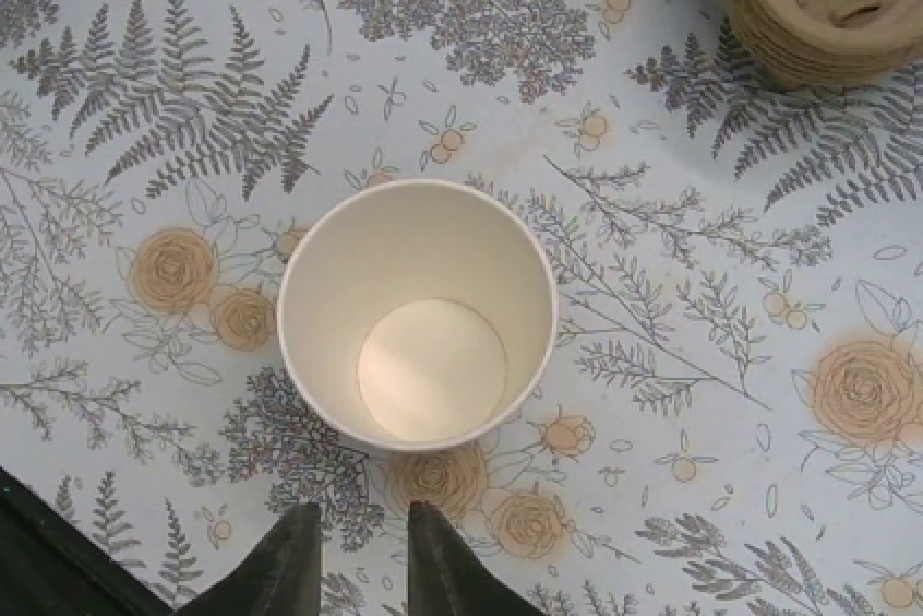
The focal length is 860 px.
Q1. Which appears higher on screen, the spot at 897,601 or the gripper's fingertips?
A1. the gripper's fingertips

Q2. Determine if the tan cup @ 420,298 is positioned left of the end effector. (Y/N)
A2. N

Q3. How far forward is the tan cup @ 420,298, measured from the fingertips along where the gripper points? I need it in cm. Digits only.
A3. 18.6

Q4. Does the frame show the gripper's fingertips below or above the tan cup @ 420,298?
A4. below

